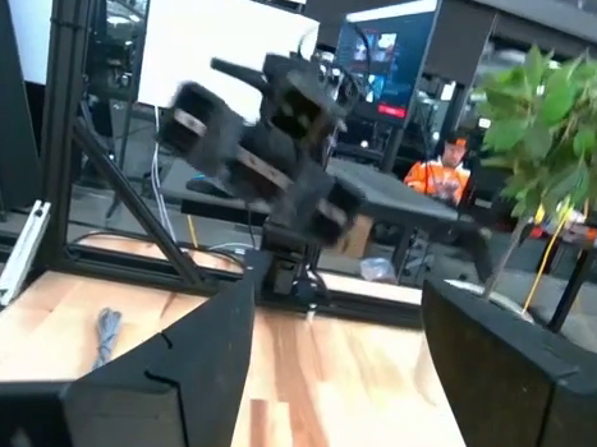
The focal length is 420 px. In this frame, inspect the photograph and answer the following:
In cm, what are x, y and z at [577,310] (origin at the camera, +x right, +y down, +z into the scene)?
(236.6, 74.4, 345.3)

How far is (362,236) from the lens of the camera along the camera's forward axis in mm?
3366

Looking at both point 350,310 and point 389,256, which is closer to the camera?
point 350,310

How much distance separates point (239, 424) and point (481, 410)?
40.2 cm

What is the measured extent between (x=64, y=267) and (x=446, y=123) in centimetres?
329.6

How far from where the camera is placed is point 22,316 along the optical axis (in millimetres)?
507

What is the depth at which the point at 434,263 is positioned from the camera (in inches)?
130.52

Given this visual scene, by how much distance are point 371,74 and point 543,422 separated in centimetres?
122.1

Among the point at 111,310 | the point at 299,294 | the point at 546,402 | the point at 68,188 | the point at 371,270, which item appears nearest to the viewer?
the point at 546,402

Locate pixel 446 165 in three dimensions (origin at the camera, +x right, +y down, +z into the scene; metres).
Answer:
(1.111, -0.435, 3.085)

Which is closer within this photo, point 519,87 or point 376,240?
point 519,87

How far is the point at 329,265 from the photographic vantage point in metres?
3.07

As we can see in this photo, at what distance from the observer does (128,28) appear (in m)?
3.14

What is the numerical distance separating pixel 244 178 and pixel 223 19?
2945 millimetres

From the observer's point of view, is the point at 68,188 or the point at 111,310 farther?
the point at 68,188

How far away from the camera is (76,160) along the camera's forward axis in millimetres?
588

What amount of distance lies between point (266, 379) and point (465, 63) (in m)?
3.42

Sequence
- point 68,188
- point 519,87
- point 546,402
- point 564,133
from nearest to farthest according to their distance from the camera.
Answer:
point 546,402
point 564,133
point 519,87
point 68,188

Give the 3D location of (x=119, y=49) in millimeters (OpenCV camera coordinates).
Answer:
(-1369, -1336, 3179)

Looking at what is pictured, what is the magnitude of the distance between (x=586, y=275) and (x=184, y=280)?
10.185ft

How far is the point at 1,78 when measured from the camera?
97.49 inches

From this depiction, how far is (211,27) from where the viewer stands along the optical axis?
290.4cm

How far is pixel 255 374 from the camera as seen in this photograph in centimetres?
50.7
